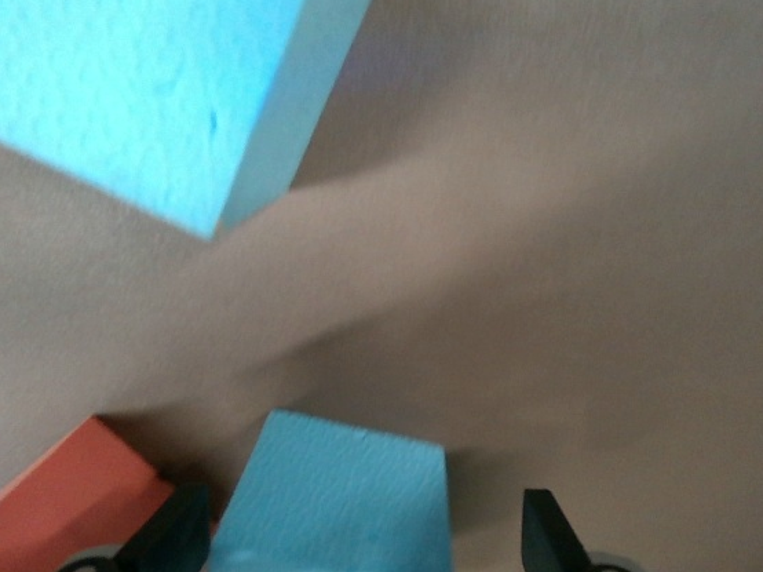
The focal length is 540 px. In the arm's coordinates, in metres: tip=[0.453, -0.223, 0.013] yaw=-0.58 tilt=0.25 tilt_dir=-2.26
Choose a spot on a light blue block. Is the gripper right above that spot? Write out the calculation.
Light blue block: at (333, 523)
Spot straight below the gripper: (366, 516)
Offset right in the image ≈ -0.006 m
Offset up in the image ≈ 0.018 m
Image right, in the arm's axes = (cos(yaw), sin(yaw)) = (cos(-0.58), sin(-0.58)) = (0.836, -0.548)
Image up, in the arm's axes = (-sin(yaw), cos(yaw)) = (0.548, 0.836)
Move = offset right * image right + offset up * image up = -0.006 * (0.836, -0.548) + 0.018 * (0.548, 0.836) = (0.005, 0.018) m
New position = tip + move = (0.453, -0.223) + (0.005, 0.018) = (0.458, -0.205) m
Length of the move = sqrt(0.005^2 + 0.018^2) = 0.019 m
Lined up (within 0.02 m)? 0.019 < 0.02, so yes
